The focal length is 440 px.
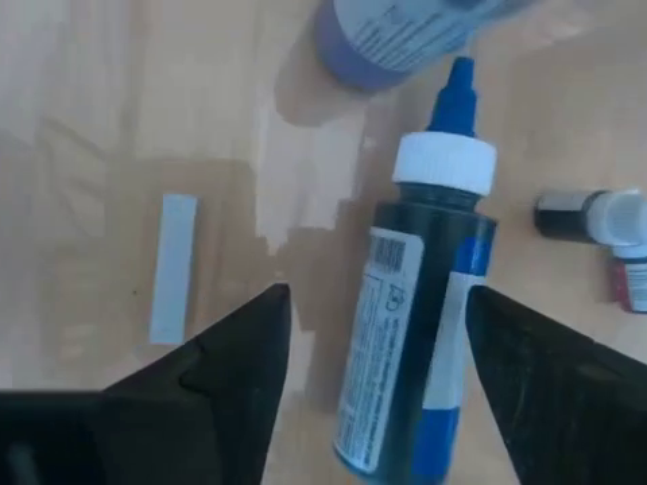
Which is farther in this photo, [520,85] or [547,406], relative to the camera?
[520,85]

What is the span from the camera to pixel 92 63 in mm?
120

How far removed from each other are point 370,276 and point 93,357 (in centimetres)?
8.2

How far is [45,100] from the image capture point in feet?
0.39

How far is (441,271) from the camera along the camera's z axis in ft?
0.35

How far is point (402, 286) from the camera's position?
11.0 cm

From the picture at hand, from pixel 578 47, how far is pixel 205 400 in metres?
0.18

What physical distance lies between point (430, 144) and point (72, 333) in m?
0.11

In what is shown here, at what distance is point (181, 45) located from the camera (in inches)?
4.92

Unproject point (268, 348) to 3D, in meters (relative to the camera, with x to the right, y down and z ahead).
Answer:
(-0.011, 0.022, 0.091)

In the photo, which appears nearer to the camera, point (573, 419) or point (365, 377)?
point (573, 419)

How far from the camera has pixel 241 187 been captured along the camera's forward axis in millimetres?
132

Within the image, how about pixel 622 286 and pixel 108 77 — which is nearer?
pixel 108 77

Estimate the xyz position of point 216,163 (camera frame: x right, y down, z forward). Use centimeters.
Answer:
(-3.1, -2.3, 13.0)

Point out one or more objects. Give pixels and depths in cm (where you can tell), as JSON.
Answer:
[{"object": "purple bottle", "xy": [403, 28]}, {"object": "dark blue bottle", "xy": [417, 338], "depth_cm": 10.9}]

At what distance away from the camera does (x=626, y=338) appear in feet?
0.58

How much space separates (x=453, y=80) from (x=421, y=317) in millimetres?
62

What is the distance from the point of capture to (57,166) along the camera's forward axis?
119 millimetres
